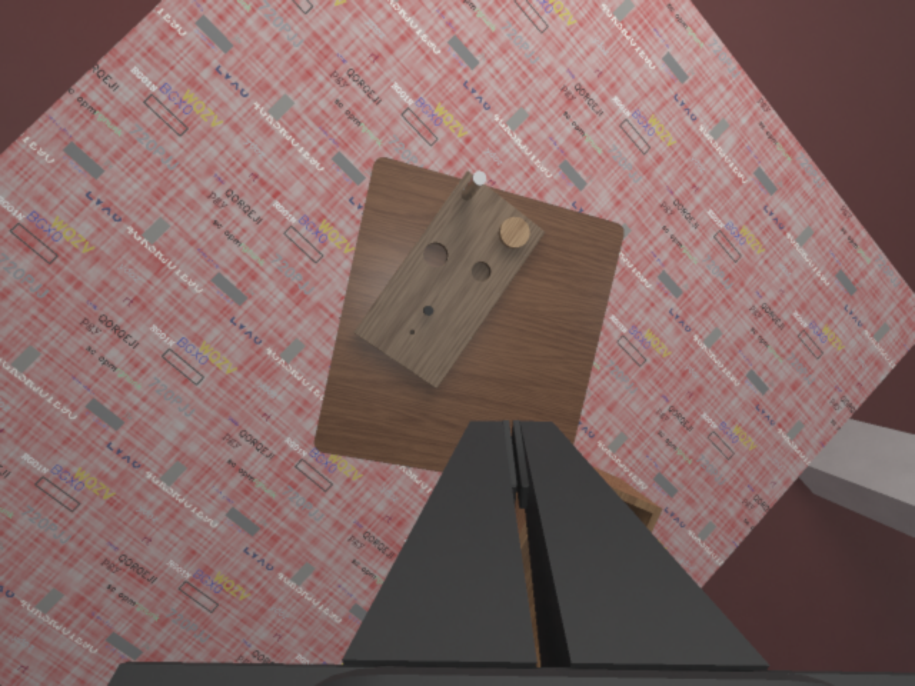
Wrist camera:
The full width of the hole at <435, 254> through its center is 2.4 cm.
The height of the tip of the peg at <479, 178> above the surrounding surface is 5.8 cm.
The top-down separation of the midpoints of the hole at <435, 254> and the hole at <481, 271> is 4.7 cm.
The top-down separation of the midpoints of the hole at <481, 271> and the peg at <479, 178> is 7.4 cm.
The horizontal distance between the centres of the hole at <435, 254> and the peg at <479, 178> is 6.5 cm.
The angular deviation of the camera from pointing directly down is 11 degrees.
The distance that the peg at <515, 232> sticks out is 0.8 cm.
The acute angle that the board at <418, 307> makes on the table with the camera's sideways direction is 55 degrees.
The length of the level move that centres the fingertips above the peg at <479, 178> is 14.3 cm.
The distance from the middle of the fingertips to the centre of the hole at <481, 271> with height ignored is 9.1 cm.
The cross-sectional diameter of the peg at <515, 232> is 2.9 cm.
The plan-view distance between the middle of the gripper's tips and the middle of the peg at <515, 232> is 13.9 cm.
